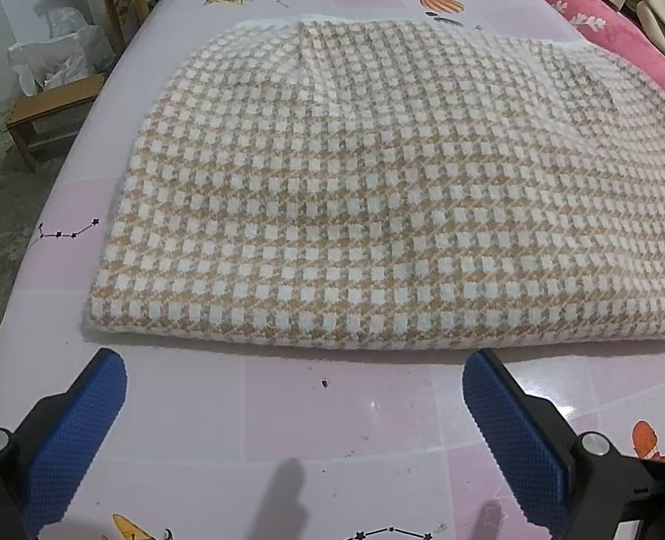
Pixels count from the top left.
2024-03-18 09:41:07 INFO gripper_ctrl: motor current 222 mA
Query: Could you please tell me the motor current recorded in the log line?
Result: The recorded motor current is 222 mA.
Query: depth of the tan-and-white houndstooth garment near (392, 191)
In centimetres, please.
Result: Roughly 22.1 centimetres.
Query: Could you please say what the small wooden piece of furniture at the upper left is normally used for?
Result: Sitting on or holding things
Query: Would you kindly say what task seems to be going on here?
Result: Possibly folding or handling fabric
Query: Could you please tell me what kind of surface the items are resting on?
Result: A pink and white patterned tabletop
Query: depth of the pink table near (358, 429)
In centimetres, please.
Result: Roughly 19.1 centimetres.
